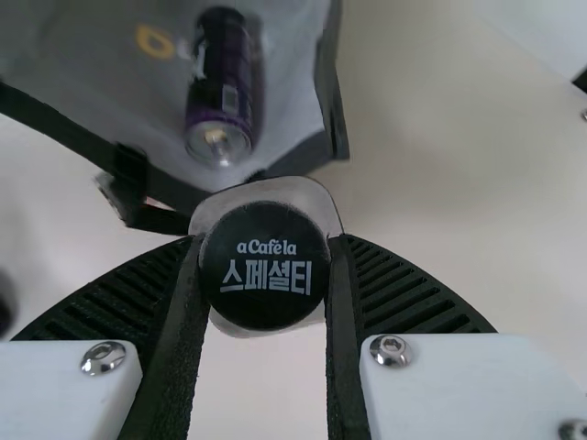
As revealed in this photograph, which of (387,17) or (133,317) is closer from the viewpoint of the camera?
(133,317)

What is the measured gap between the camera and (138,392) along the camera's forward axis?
0.063 m

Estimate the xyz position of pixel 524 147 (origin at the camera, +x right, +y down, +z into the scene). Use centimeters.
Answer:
(22.4, -7.1, 34.8)

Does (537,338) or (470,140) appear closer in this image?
(537,338)

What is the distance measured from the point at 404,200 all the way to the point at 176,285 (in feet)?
0.949

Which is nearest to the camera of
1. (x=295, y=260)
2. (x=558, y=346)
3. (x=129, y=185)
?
(x=295, y=260)

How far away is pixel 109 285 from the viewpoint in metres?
0.089

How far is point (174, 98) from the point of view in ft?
1.063

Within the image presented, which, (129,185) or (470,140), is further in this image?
(470,140)

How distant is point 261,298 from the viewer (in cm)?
10.1

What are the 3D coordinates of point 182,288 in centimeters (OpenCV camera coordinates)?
(-2.8, 1.8, 9.2)

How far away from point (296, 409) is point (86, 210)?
28.5 centimetres

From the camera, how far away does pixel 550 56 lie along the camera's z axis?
0.358 m

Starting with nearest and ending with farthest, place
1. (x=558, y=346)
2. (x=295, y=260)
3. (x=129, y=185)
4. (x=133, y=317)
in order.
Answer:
1. (x=133, y=317)
2. (x=295, y=260)
3. (x=129, y=185)
4. (x=558, y=346)

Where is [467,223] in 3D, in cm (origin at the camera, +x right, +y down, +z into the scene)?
(16.2, 0.4, 33.5)

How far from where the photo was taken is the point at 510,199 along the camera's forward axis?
0.337 metres

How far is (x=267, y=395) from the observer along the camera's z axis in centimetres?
31.4

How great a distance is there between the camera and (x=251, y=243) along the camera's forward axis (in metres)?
0.103

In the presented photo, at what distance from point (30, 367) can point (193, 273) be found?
42 millimetres

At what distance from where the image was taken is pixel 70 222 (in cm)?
36.9

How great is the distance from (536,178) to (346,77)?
0.212 metres

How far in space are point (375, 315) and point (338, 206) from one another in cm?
27.3

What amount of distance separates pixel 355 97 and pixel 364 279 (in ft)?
1.047
